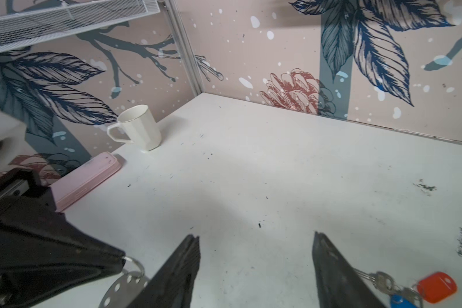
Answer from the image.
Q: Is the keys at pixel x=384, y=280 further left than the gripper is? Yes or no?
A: no
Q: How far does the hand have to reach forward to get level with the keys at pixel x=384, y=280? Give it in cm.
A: 8.7 cm
